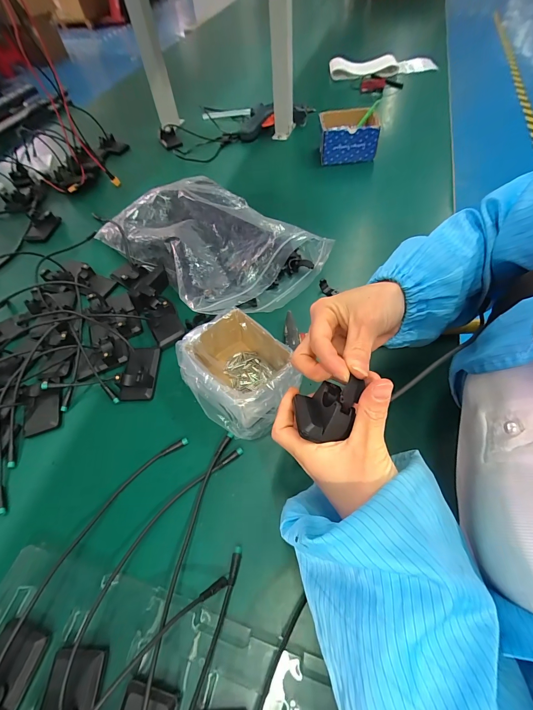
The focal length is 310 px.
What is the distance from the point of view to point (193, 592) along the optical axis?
307 mm

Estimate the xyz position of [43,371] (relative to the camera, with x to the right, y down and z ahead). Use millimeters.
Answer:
(-328, 24, 454)

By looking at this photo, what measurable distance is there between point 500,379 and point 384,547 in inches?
6.06

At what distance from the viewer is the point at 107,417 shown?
16.81 inches

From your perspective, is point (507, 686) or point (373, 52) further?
point (373, 52)

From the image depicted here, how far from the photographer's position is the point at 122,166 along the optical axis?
85.0 centimetres

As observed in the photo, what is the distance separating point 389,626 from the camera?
175 millimetres

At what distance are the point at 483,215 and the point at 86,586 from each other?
21.94 inches

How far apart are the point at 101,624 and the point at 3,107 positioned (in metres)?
1.821

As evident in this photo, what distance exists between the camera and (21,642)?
0.285m

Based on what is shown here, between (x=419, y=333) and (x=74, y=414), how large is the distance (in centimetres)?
44.6

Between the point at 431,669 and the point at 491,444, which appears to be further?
the point at 491,444

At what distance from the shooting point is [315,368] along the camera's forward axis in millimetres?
252

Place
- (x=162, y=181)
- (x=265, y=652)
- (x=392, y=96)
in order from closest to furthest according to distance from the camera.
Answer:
1. (x=265, y=652)
2. (x=162, y=181)
3. (x=392, y=96)

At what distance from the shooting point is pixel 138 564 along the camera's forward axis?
321 mm

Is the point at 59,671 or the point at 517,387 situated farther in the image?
the point at 59,671

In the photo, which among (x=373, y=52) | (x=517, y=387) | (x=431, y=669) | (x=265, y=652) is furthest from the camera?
(x=373, y=52)

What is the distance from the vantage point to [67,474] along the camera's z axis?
0.385 metres

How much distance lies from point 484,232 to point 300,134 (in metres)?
0.748

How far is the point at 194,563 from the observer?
32.3cm

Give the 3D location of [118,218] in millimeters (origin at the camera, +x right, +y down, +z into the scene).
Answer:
(-288, -267, 604)

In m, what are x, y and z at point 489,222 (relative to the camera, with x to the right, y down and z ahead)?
(0.229, -0.136, 0.318)

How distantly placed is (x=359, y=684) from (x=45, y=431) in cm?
42.9
